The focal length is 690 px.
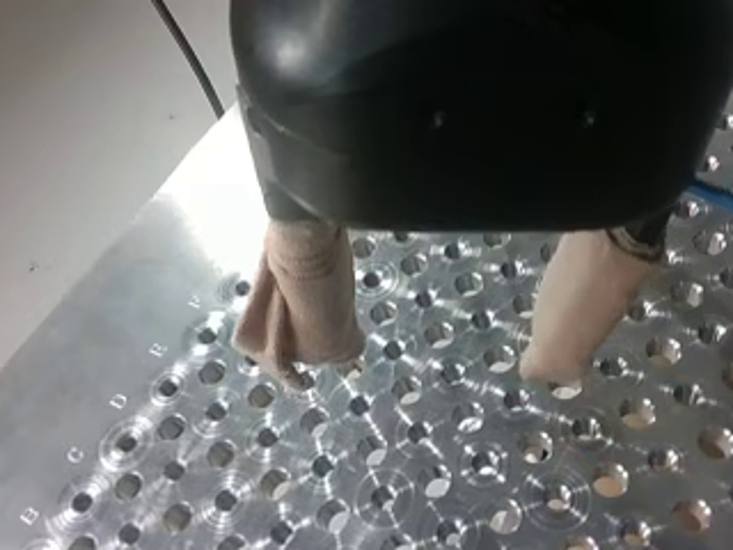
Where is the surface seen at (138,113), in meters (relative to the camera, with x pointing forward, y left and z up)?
(1.471, 0.464, 0.329)

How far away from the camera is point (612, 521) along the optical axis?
0.17 m

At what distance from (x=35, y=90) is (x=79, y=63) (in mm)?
113

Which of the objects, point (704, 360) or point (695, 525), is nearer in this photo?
point (695, 525)

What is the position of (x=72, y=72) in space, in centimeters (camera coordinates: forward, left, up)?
(161.9, 65.5, 45.2)

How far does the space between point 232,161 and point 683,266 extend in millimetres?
168

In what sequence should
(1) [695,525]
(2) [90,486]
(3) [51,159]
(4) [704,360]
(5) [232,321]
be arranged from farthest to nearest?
1. (3) [51,159]
2. (5) [232,321]
3. (2) [90,486]
4. (4) [704,360]
5. (1) [695,525]

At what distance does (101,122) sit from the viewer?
4.857ft

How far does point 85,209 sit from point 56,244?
0.09 meters

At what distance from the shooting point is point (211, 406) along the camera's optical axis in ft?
0.70

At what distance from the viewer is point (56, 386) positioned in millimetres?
232

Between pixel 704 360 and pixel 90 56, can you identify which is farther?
pixel 90 56

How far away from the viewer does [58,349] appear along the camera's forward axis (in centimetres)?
24.1

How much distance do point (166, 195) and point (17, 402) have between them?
0.09 metres

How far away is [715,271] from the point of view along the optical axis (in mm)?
197

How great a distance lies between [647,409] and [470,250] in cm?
7.4

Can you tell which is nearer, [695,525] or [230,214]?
[695,525]

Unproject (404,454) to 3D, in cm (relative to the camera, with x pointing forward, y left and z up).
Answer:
(18.8, -1.0, -4.9)

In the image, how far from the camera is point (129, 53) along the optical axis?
1.61 metres

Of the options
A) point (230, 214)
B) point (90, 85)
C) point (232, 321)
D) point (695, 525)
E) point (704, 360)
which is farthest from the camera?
point (90, 85)

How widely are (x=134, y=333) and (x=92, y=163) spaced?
1.28m

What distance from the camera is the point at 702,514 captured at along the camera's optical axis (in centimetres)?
16.0

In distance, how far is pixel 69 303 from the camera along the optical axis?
25.2 cm
